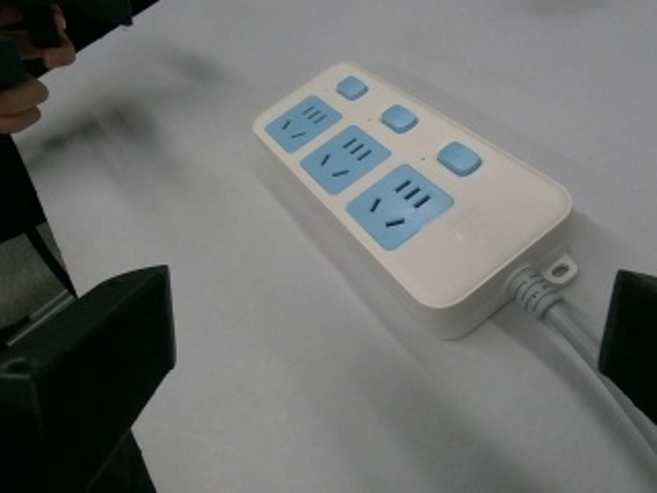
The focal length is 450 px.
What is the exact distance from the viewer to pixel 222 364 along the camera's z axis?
20.4cm

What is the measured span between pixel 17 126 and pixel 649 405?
15.85 inches

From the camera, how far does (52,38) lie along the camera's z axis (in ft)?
1.042

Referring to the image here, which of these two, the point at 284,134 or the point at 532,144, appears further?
the point at 284,134

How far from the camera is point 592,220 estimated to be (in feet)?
0.593

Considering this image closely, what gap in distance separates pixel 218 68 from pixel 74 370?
1.170 feet

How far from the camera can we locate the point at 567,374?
0.498ft

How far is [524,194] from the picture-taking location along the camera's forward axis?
0.165 metres

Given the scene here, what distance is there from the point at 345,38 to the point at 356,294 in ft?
0.726

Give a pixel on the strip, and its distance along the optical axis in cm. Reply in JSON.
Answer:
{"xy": [409, 185], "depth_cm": 18.6}

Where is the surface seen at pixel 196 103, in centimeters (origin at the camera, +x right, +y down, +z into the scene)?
(-10.4, -11.2, 35.3)

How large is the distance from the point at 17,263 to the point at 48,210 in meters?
1.450

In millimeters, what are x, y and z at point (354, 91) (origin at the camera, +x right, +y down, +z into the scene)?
(14, -82, 236)

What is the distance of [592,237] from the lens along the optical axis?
0.177m

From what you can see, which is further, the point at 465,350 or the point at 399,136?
the point at 399,136

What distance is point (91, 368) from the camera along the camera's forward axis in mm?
66

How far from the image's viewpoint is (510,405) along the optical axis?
152 millimetres
